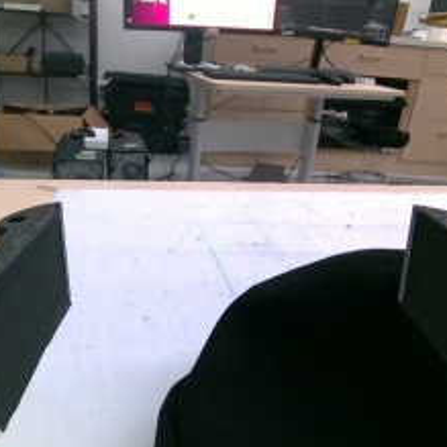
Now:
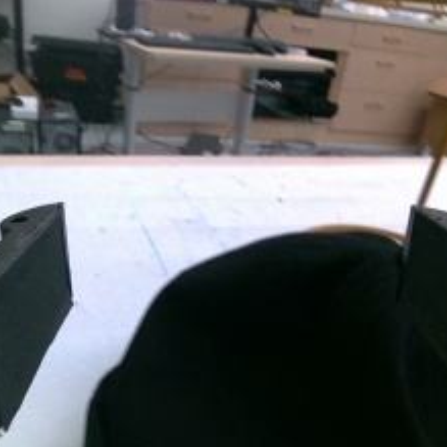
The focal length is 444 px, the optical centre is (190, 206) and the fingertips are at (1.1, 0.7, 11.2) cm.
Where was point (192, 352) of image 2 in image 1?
[264, 365]
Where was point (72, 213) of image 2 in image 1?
[141, 233]
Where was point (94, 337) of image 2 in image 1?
[164, 351]
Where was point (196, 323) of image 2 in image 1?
[268, 337]
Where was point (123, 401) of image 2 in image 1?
[192, 410]
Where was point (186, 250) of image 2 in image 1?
[253, 272]
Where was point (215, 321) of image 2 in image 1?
[286, 335]
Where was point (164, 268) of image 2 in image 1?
[231, 289]
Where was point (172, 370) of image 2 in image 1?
[243, 383]
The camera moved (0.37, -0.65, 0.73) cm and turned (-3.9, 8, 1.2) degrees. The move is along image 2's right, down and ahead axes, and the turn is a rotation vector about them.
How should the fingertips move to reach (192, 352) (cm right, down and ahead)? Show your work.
Same point in image 1: (264, 365)
Lens distortion: small
Corrected for the turn = (264, 365) rotated by (3.9, -8, -1.2) degrees = (203, 329)
Disparity in y = 329 − 352 = -23 px
Pixels from centre = 329 − 206 = 123 px
Depth = (focal length × move down − pixels from centre × move ahead) ÷ disparity = (444 × (-0.65) − 123 × 0.73) ÷ (-23) = (-288.6 − 89.79) ÷ (-23) = -378.39 ÷ (-23) = 16.5 cm
Right of the camera = (x − centre x) × depth ÷ focal length = (192 − 190) × 16.5 ÷ 444 = 0.1 cm
Down from the camera = (y − centre y) × depth ÷ focal length = (352 − 206) × 16.5 ÷ 444 = 5.4 cm
Offset = (right, down, depth) − fingertips = (0.1, 5.4, 16.5) − (1.1, 0.7, 11.2) = (-1.0, 4.7, 5.3) cm
Between the fingers? no
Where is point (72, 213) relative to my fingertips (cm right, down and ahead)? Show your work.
Same point in image 1: (141, 233)
Lens distortion: small
Corrected for the turn = (141, 233) rotated by (3.9, -8, -1.2) degrees = (77, 205)
Disparity in y = 205 − 213 = -8 px, too small to triangulate
Depth ≈ 36.0 cm
Right of the camera = (x − centre x) × depth ÷ focal length = (72 − 190) × 36.0 ÷ 444 = -9.6 cm
Down from the camera = (y − centre y) × depth ÷ focal length = (213 − 206) × 36.0 ÷ 444 = 0.6 cm
Offset = (right, down, depth) − fingertips = (-9.6, 0.6, 36.0) − (1.1, 0.7, 11.2) = (-10.7, -0.1, 24.8) cm
Between the fingers? no
